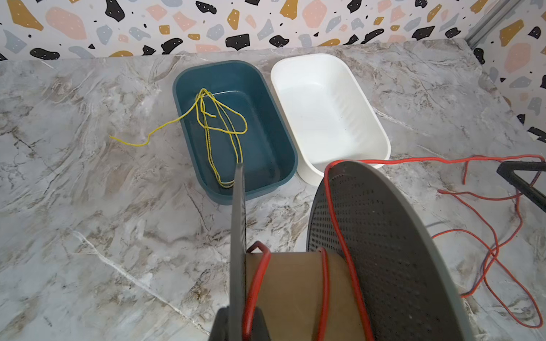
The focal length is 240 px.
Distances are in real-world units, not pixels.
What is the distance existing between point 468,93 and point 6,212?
0.959 m

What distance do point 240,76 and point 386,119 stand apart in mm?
324

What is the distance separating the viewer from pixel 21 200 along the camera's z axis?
1.085 ft

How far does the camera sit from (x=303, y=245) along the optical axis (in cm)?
40.7

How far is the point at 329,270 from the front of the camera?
0.439 feet

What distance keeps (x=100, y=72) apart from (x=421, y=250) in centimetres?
57.9

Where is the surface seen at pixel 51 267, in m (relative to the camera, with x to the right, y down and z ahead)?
(-0.320, 0.131, 0.305)

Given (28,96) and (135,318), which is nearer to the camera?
(135,318)

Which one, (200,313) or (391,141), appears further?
(391,141)

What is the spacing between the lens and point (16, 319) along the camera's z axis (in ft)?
0.893

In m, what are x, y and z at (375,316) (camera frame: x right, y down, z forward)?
(0.045, 0.062, 0.112)

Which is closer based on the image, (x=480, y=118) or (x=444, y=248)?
(x=444, y=248)

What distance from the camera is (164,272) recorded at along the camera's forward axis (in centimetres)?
33.9

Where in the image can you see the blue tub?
(266, 186)

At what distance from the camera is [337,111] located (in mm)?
538

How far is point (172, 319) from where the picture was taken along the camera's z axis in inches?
12.52

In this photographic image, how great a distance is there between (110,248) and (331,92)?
0.499 meters

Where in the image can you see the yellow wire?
[224,127]

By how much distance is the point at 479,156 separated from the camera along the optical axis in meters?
0.579
